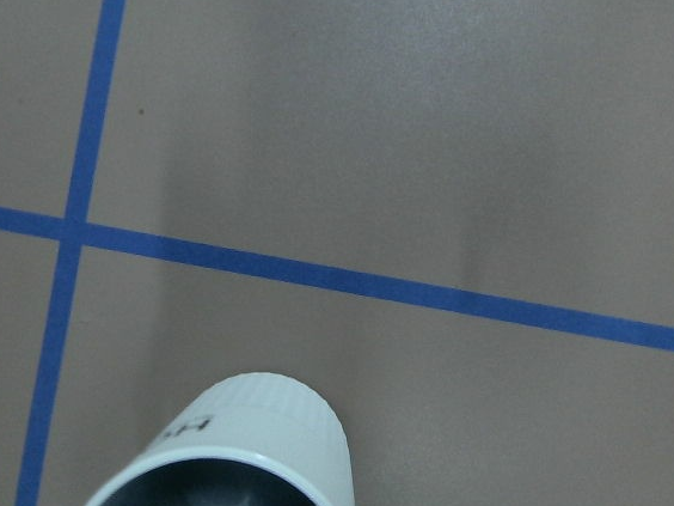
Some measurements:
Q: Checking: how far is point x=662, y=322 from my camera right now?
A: 24.0 centimeters
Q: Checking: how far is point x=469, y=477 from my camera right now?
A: 24.3 centimeters
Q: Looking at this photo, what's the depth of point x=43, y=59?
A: 23.9 centimeters
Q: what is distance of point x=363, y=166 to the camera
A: 23.9 centimeters
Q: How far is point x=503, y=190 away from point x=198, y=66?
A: 14.2 centimeters
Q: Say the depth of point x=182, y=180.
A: 24.0 centimeters
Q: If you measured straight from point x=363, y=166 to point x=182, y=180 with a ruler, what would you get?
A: 7.9 centimeters
